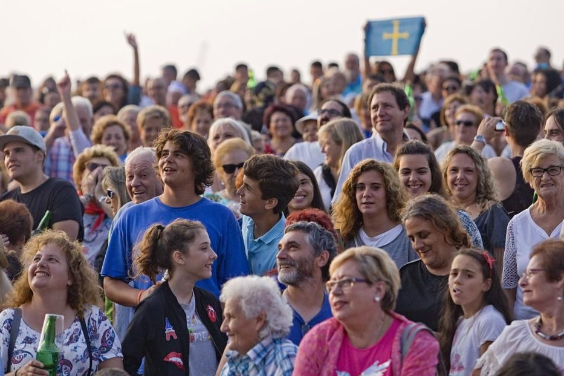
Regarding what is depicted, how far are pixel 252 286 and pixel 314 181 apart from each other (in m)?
5.16

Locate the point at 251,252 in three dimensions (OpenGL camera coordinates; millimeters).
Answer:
(-207, -441, -13485)

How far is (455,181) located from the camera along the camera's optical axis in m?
14.5

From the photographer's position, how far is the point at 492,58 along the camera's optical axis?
86.5 ft

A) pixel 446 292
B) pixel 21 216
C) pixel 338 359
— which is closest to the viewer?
pixel 338 359

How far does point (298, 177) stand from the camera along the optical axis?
14.0 metres

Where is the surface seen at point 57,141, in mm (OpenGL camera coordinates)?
(-2541, 523, -22262)

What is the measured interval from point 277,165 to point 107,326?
2.14m

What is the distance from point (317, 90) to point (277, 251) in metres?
15.4

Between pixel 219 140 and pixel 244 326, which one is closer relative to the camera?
pixel 244 326

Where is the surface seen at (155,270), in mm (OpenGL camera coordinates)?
(-768, -502, -11976)

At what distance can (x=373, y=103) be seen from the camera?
1706cm

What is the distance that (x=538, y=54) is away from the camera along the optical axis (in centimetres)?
3403

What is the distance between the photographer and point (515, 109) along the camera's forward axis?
1606cm

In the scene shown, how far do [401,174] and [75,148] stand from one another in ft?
23.5

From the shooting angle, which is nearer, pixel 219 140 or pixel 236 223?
pixel 236 223

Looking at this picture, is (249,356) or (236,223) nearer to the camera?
(249,356)

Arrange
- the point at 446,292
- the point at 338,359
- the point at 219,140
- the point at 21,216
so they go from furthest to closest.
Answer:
the point at 219,140
the point at 21,216
the point at 446,292
the point at 338,359

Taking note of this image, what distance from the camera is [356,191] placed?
13.5 metres

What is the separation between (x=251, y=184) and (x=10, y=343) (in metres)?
2.52

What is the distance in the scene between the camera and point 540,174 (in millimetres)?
13174

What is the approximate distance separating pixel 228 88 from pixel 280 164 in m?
19.1

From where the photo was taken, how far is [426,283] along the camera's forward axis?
1176cm
